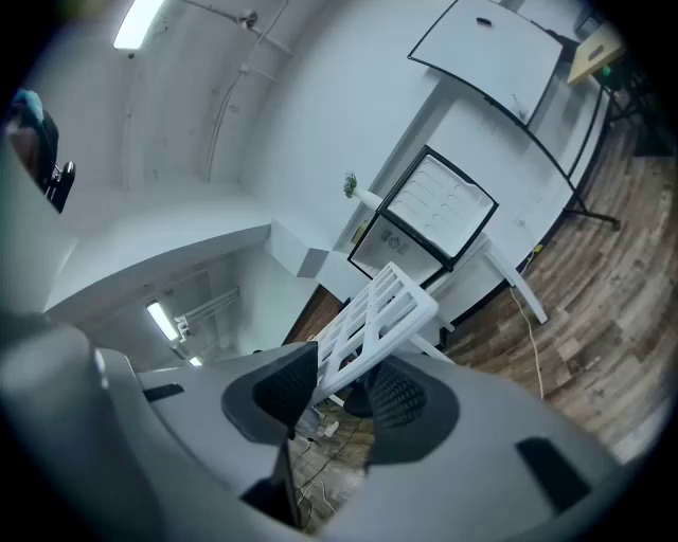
<question>The point at [349, 295] is how far from the camera? Answer in a sentence.</question>
<answer>That's 1.52 m.</answer>
<question>So how far is the point at [344, 256] from the point at [384, 177]? Tell me briefly.</question>
<answer>0.77 m</answer>
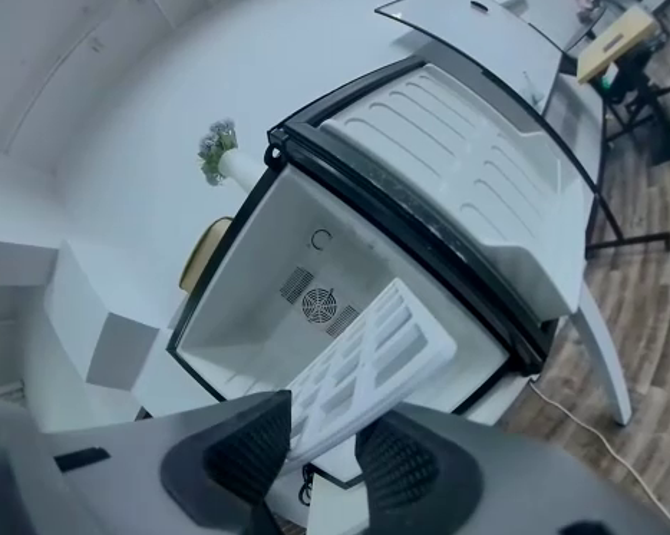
<question>The point at [466, 125] is how far from the camera? Answer in a sentence.</question>
<answer>That's 0.30 m.</answer>
<question>So how far is the point at [475, 333] from the point at [286, 139]? Tell me briefly.</question>
<answer>0.33 m</answer>
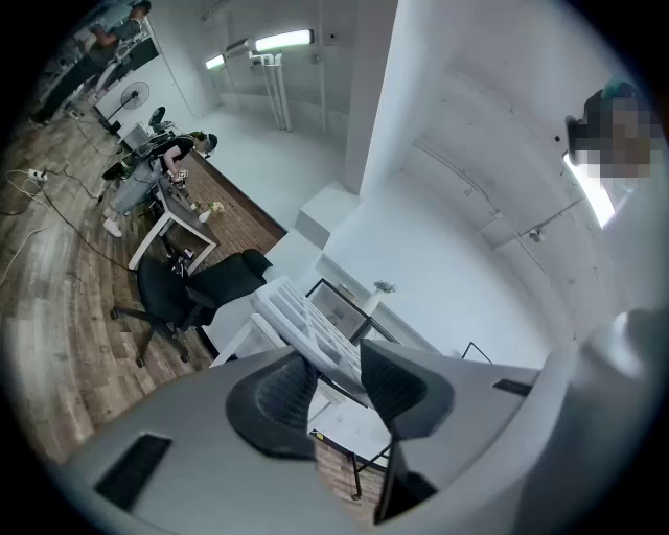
<question>The point at [248, 137] is how far from the camera? Answer in a sentence.</question>
<answer>That's 2.02 m.</answer>
<question>So how far is the point at [233, 169] from the point at [461, 235]? Tell me briefly.</question>
<answer>3.12 m</answer>
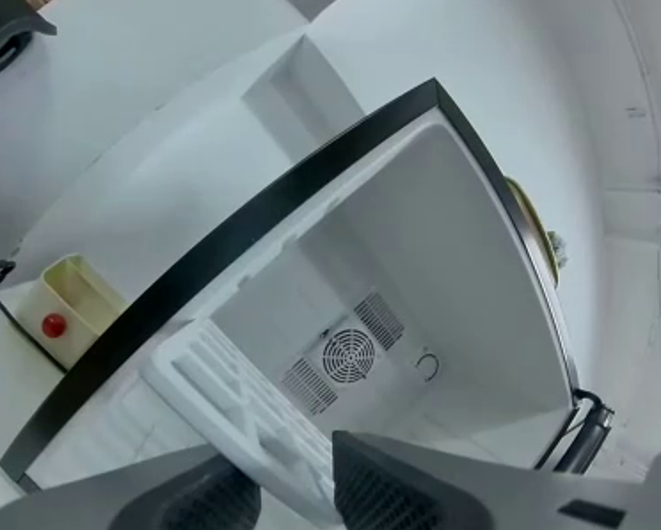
<question>The point at [148, 232] is how far from the camera? Answer in a sentence.</question>
<answer>That's 0.50 m.</answer>
<question>So how far is the point at [135, 232] from the point at [398, 237]? Tell me briefly.</question>
<answer>0.52 m</answer>
